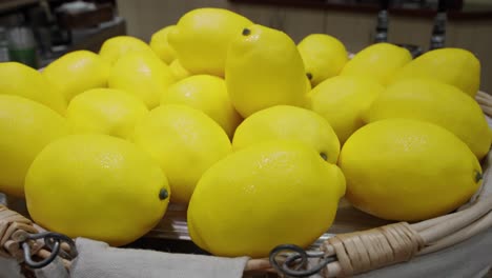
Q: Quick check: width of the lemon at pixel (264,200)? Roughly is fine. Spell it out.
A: Six centimetres.
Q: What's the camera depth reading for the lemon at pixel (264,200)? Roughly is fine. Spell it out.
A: Thirty-six centimetres.
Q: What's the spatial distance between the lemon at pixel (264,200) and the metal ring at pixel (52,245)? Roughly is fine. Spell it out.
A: Twelve centimetres.
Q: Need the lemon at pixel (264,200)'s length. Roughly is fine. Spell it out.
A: Nine centimetres.
